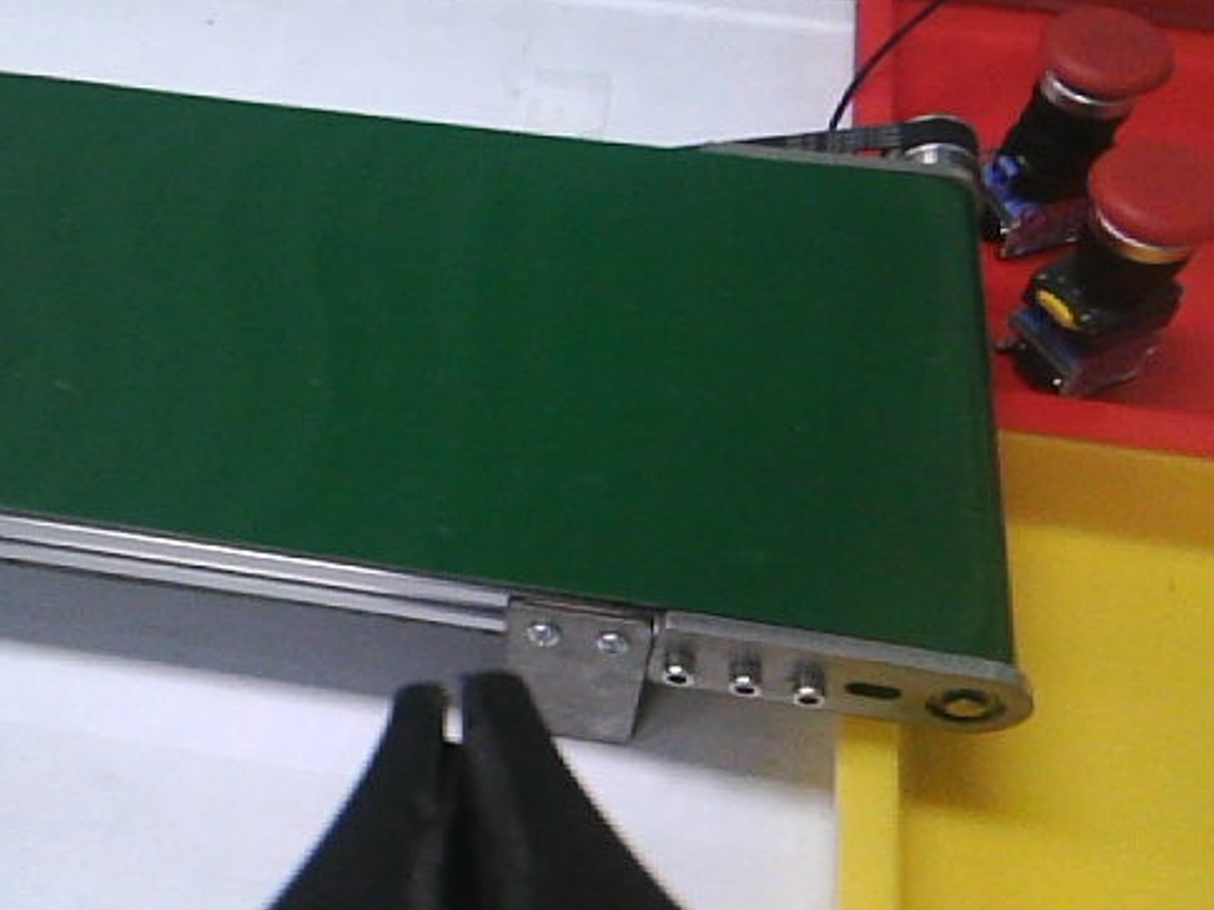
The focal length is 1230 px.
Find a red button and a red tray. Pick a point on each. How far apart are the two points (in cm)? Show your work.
Red button: pixel (1102, 51), depth: about 37.3 cm
Red tray: pixel (1202, 114), depth: about 46.9 cm
Difference across the image: about 8.8 cm
Depth difference = 46.9 - 37.3 = 9.6 cm
Distance = sqrt(difference across the image^2 + depth difference^2) = sqrt(8.8^2 + 9.6^2) = 13.0 cm
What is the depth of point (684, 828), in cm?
31.6
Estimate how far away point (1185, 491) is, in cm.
34.7
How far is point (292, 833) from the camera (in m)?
0.32
